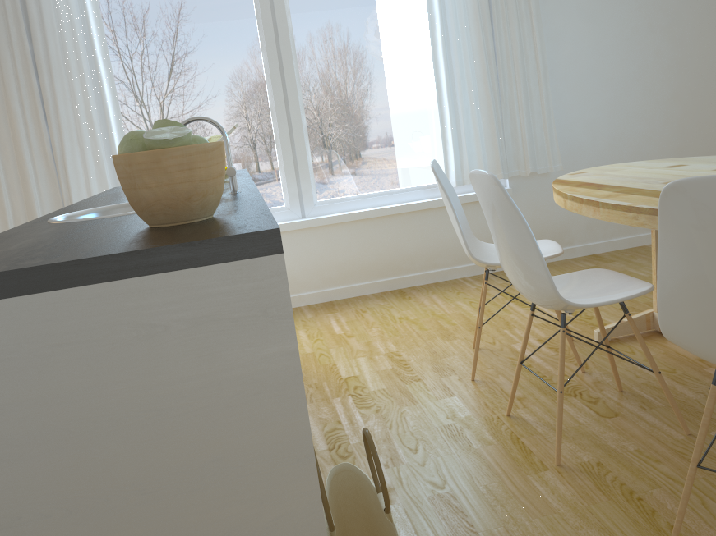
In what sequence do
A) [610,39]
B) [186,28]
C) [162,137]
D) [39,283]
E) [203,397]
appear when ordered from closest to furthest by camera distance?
[39,283]
[203,397]
[162,137]
[186,28]
[610,39]

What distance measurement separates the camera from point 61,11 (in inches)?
159

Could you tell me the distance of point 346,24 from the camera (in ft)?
14.7

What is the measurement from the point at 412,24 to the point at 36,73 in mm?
2251

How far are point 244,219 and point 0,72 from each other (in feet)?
11.3

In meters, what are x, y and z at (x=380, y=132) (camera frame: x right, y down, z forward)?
(0.14, -0.87, 4.64)

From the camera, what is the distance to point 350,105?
4.58m

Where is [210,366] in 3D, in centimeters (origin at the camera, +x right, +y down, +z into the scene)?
(-22, 15, 113)

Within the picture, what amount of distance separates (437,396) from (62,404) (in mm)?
1945

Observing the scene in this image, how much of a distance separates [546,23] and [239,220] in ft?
12.8

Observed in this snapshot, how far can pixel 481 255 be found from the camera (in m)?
3.12

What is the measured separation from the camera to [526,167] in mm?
4635

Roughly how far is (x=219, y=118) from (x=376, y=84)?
1.00 metres

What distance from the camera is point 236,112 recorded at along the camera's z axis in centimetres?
447

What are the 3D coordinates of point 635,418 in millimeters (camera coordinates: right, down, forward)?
(930, 503, 2439)

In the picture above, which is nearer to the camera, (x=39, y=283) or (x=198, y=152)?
(x=39, y=283)

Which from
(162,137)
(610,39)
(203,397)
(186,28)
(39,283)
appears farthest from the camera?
(610,39)

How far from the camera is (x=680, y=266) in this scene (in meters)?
1.54

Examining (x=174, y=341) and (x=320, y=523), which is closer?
(x=174, y=341)

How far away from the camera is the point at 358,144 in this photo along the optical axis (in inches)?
182

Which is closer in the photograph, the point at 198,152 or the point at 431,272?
the point at 198,152

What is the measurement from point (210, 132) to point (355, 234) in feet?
3.60

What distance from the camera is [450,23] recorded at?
4437mm
